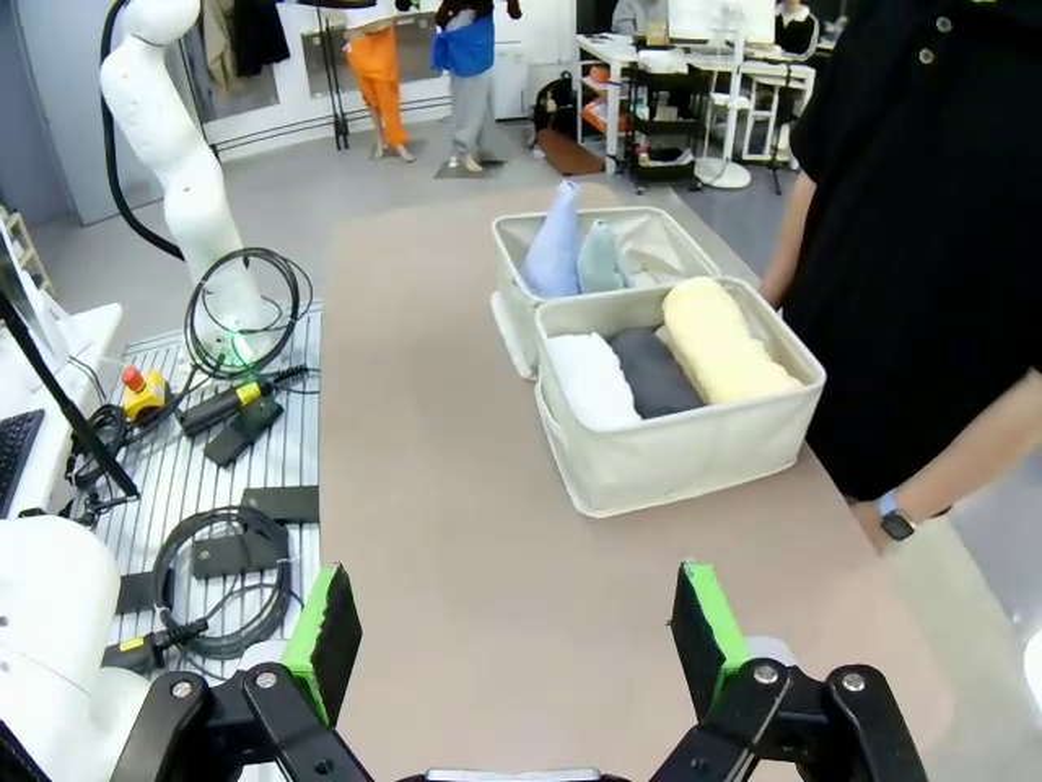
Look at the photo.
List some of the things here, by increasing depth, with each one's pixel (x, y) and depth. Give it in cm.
1. white fabric storage bin: [709, 448], 58.4 cm
2. rolled yellow towel: [712, 341], 64.2 cm
3. black wristwatch: [894, 522], 64.3 cm
4. rolled white towel: [588, 372], 64.6 cm
5. rolled dark gray towel: [660, 386], 65.3 cm
6. white desk: [49, 452], 82.1 cm
7. red emergency stop button: [132, 377], 90.2 cm
8. white fabric storage bin: [658, 251], 90.7 cm
9. white desk: [617, 54], 289.3 cm
10. white desk: [777, 74], 295.6 cm
11. black backpack: [556, 108], 354.8 cm

